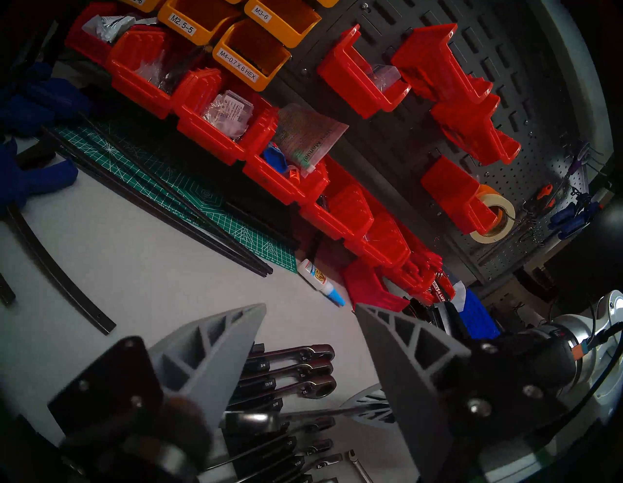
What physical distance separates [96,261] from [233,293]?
149 mm

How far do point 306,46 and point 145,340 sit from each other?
469 millimetres

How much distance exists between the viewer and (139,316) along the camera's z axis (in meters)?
0.191

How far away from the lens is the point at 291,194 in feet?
1.069

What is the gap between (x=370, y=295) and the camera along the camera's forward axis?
446 millimetres

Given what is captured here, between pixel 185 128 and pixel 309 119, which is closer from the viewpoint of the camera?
pixel 185 128

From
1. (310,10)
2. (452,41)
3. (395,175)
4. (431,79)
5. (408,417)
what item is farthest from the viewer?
(395,175)

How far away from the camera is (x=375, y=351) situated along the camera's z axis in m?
0.096

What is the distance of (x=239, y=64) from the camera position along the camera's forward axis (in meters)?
0.305

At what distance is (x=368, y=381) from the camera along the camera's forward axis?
0.352 metres

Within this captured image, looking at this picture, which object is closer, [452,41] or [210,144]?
[210,144]

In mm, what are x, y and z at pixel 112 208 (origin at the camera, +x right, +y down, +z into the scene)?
(-221, -38, 234)

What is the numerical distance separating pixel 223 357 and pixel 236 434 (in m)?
0.151

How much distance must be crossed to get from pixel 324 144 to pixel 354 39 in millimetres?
142

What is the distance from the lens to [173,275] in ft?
0.799

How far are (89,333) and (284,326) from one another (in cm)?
21.3

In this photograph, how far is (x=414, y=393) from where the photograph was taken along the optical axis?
6.7cm

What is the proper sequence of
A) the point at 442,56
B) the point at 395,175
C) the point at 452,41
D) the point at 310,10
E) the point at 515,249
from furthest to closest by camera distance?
the point at 515,249
the point at 395,175
the point at 452,41
the point at 310,10
the point at 442,56

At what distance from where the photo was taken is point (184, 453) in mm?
45

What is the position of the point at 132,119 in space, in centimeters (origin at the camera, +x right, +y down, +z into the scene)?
(-30.1, -20.7, 34.5)

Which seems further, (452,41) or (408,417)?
(452,41)

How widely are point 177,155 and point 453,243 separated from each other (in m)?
0.721

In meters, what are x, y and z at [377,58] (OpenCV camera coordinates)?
(0.117, -0.322, 0.374)
